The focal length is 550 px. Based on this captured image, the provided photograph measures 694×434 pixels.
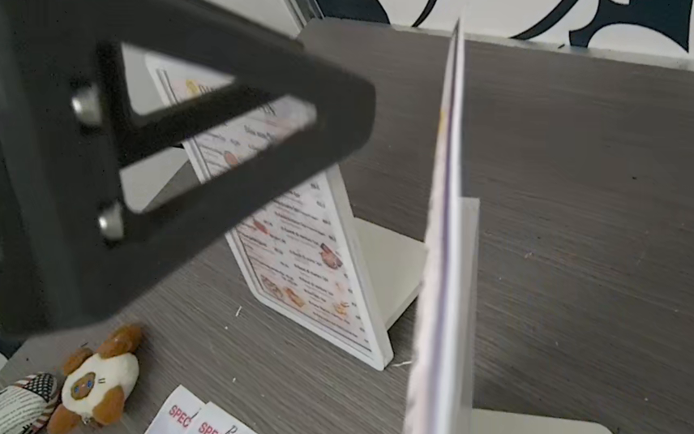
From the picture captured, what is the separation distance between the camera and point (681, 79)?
0.447 meters

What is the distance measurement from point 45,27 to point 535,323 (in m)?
0.346

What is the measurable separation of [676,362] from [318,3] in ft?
2.216

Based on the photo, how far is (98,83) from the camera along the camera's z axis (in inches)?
4.29

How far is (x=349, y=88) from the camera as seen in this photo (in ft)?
0.441

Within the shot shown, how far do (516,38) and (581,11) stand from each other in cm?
9.0

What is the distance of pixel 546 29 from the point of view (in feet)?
1.881

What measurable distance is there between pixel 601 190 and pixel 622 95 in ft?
0.337

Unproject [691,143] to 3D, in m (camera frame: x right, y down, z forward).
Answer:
(0.275, -0.054, 0.403)

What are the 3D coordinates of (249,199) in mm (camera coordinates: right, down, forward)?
(-22, -3, 132)

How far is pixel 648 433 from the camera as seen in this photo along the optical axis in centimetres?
29.7

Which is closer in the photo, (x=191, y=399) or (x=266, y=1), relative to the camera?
(x=191, y=399)

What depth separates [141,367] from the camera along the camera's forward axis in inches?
21.13

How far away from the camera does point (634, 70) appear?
0.478m

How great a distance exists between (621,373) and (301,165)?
0.287 meters

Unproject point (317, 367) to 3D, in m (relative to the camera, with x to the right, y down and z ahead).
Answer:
(-0.021, 0.115, 0.440)

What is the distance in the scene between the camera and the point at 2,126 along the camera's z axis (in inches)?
4.04

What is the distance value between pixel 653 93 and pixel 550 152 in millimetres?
101

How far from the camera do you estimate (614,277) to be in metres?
0.367
